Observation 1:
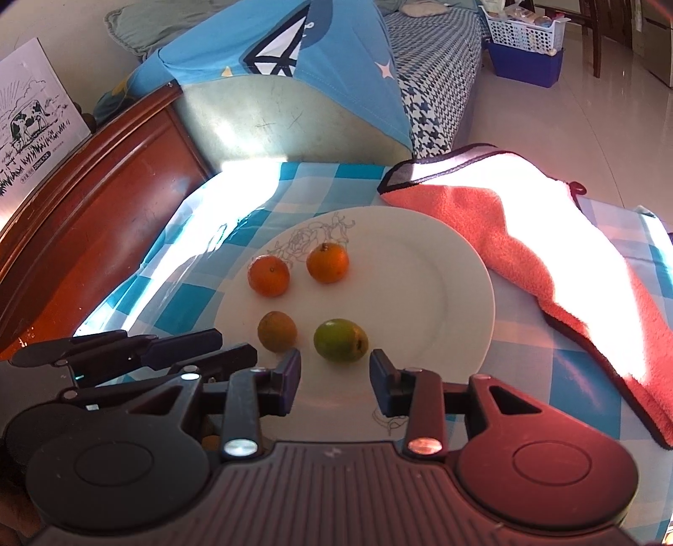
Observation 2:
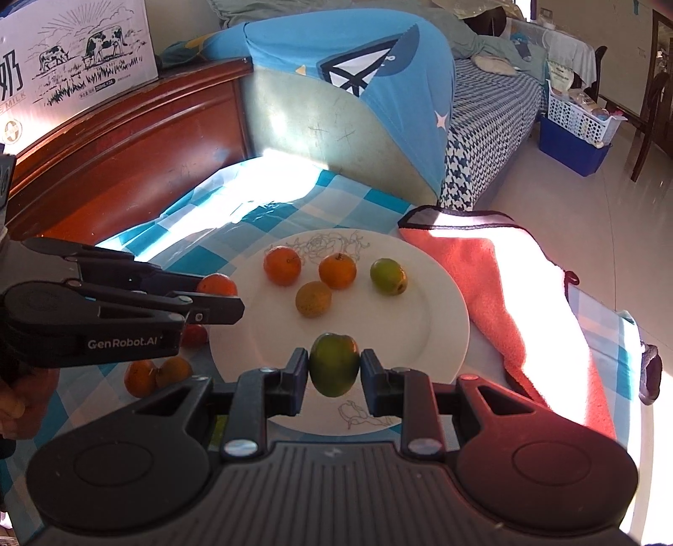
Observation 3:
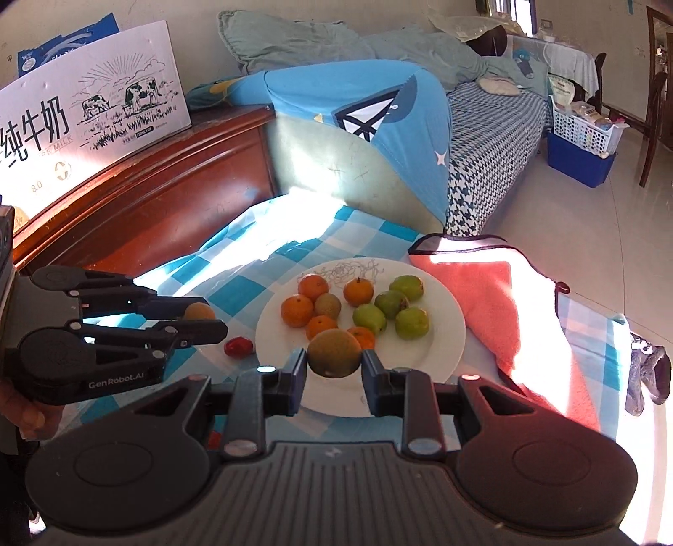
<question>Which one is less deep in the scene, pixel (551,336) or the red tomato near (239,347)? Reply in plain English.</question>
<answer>Looking at pixel (551,336) and the red tomato near (239,347), the camera sits closer to pixel (551,336).</answer>
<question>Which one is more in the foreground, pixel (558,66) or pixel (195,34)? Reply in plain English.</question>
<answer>In the depth comparison of pixel (558,66) and pixel (195,34), the closer one is pixel (195,34).</answer>
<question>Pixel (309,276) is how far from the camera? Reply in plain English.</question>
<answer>Pixel (309,276) has a depth from the camera of 13.0 inches.</answer>
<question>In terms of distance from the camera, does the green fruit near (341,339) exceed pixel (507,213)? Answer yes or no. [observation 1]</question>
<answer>no</answer>
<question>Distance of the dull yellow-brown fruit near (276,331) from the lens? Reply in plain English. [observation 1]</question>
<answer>The distance between the lens and the dull yellow-brown fruit near (276,331) is 7.9 inches.</answer>
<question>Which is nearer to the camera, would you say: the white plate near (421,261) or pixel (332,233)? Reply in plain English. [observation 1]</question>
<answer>Of the white plate near (421,261) and pixel (332,233), the lower depth value goes to the white plate near (421,261).</answer>
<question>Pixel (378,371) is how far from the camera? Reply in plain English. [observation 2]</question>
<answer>The range from the camera to pixel (378,371) is 4.3 inches.</answer>
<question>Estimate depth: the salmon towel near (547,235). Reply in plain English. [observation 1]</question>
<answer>Looking through the camera, the salmon towel near (547,235) is about 7.3 inches away.</answer>
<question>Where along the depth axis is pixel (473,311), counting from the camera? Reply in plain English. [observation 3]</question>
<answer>The estimated depth of pixel (473,311) from the camera is 11.6 inches.</answer>
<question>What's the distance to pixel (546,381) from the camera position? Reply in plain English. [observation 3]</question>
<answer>The image puts pixel (546,381) at a depth of 8.1 inches.</answer>
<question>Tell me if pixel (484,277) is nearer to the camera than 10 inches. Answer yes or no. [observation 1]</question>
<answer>yes</answer>
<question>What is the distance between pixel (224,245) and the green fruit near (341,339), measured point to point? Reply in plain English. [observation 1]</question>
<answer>Taking depth into account, pixel (224,245) and the green fruit near (341,339) are 8.5 inches apart.</answer>
